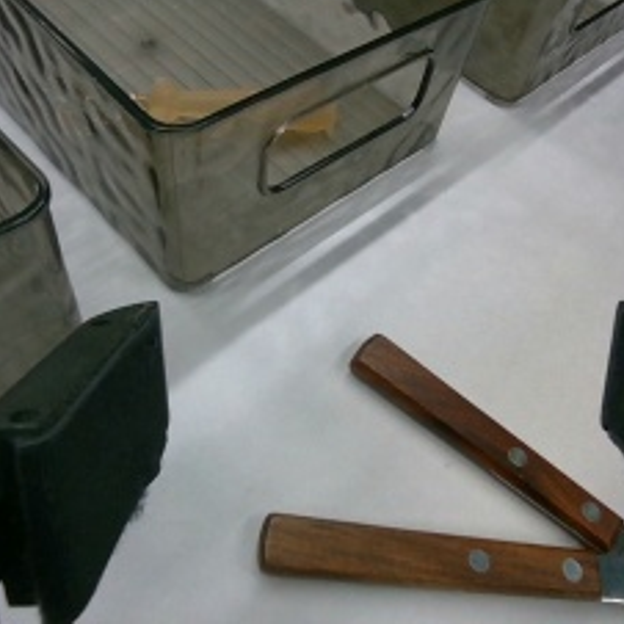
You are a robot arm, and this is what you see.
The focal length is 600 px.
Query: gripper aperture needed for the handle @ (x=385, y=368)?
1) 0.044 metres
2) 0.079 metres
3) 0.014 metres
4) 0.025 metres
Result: 3) 0.014 metres
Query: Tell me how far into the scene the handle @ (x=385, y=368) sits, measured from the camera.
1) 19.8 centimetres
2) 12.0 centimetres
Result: 1) 19.8 centimetres
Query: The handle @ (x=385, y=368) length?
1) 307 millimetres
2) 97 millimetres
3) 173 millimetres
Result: 2) 97 millimetres
